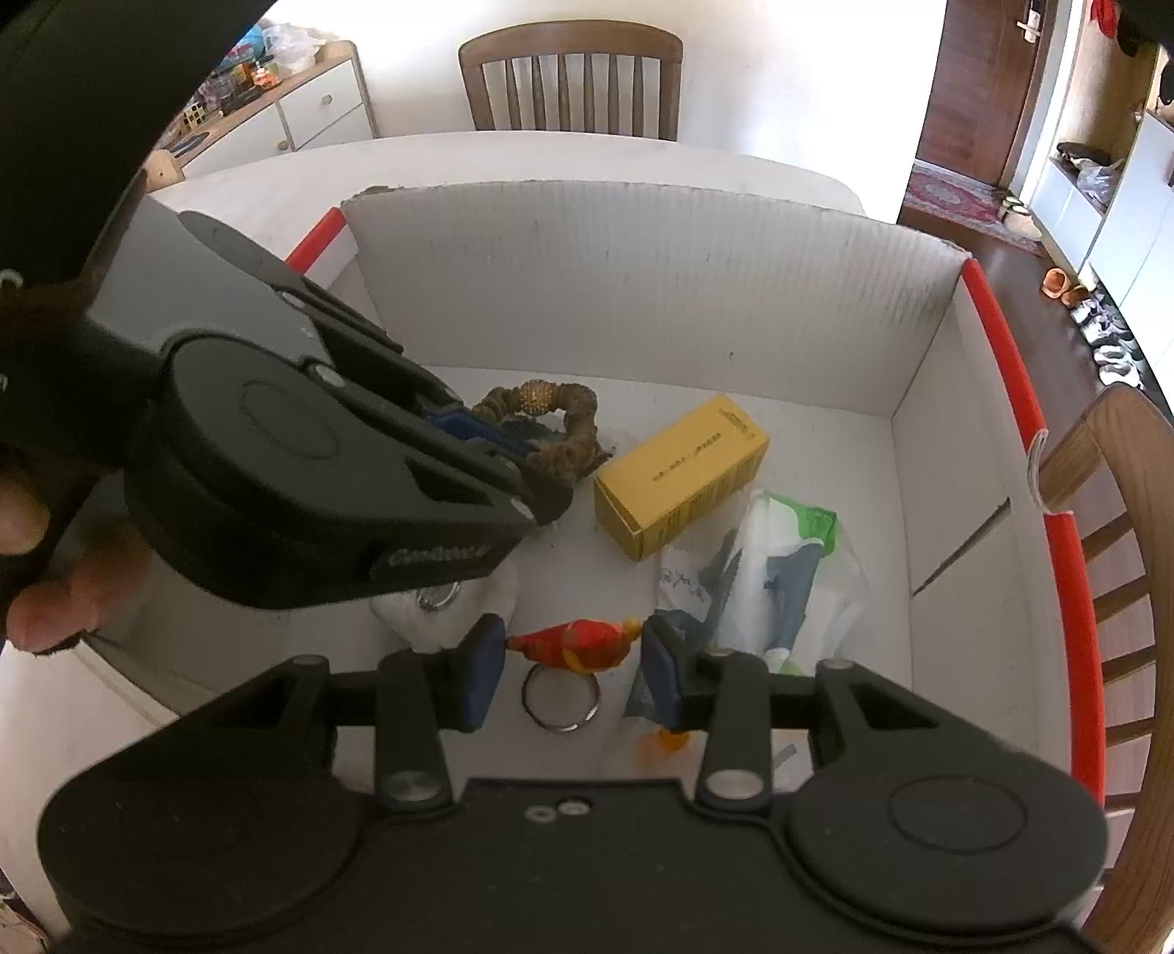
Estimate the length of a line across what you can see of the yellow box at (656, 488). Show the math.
True size ≈ 7.4 cm
Opposite edges: (605, 527), (750, 419)
Size in the image = sqrt((750 - 605)^2 + (527 - 419)^2) = 181 px
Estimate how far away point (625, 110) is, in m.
0.91
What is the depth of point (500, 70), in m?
0.86
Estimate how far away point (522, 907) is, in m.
0.04
